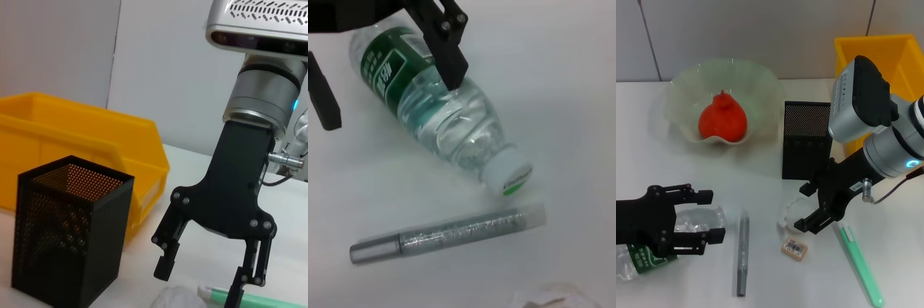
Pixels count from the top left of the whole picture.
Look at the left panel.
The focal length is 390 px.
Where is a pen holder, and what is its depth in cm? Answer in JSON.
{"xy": [65, 238], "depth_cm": 31.6}
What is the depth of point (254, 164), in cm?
28.4
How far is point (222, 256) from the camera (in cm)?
46.8
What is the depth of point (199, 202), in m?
0.290
